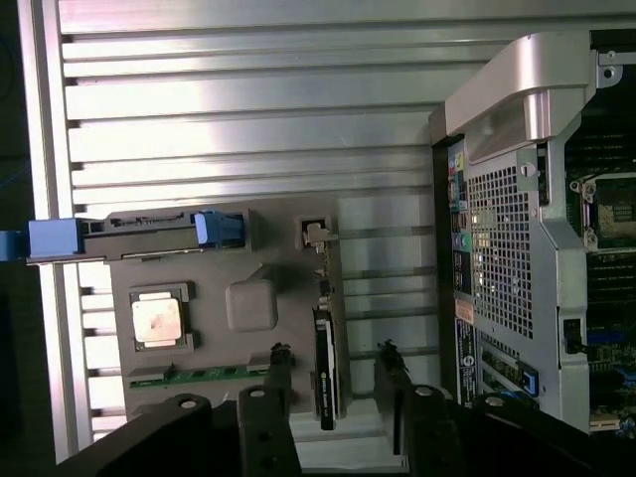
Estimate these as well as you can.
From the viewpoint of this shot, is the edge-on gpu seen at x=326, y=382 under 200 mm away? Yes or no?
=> No
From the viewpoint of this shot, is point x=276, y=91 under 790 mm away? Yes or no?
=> Yes
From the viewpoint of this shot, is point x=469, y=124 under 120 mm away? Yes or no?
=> No
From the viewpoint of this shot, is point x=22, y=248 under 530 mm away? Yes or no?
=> Yes
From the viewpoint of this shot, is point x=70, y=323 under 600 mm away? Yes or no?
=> Yes
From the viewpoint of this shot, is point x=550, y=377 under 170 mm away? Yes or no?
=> No
